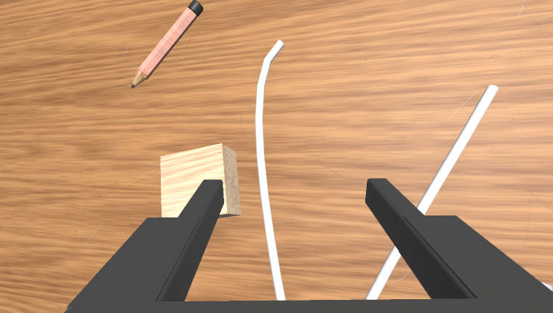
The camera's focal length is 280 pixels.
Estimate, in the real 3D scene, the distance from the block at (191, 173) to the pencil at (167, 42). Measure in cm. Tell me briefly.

Estimated: 12.3 cm.

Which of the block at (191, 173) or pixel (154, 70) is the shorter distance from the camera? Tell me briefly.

The block at (191, 173), it seems.

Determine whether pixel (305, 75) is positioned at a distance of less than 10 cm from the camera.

nope

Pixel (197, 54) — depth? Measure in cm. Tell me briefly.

Depth: 23.8 cm.

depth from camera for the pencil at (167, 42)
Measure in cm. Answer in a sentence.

Its depth is about 23.8 cm.

